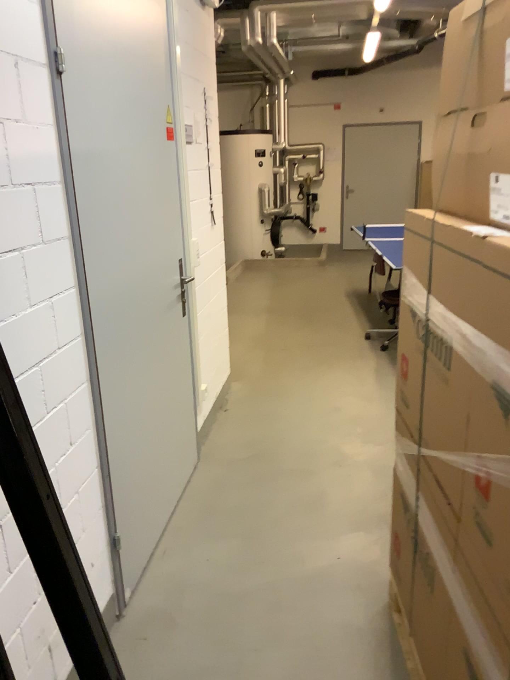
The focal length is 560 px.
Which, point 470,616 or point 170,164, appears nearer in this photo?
point 470,616

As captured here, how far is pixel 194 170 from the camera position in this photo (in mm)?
2752

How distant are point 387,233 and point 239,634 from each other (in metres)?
3.63

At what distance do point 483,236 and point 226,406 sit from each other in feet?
8.82

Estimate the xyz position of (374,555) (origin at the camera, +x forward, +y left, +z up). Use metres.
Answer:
(2.23, -0.48, -0.88)

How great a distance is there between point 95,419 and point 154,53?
146 cm

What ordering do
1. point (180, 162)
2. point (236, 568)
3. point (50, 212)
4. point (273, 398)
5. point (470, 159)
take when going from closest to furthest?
point (470, 159), point (50, 212), point (236, 568), point (180, 162), point (273, 398)

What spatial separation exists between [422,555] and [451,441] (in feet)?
1.42

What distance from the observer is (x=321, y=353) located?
4.50 m

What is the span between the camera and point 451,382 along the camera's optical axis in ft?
4.20

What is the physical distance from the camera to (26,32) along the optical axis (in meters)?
1.36

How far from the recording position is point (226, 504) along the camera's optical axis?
2.59 meters

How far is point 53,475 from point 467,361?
1114 mm

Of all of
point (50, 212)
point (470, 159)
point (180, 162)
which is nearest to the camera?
point (470, 159)

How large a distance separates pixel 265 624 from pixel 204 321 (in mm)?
1611

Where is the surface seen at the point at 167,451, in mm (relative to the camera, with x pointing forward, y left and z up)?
(2422, 372, -512)

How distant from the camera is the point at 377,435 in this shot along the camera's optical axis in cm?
317

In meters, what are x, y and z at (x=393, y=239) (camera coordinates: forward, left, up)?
(4.75, -1.17, 0.79)

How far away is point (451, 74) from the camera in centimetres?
139

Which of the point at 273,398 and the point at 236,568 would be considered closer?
the point at 236,568

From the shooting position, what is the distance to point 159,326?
228 centimetres

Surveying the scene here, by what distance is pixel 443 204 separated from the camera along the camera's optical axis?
139 centimetres

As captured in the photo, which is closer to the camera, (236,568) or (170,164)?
(236,568)
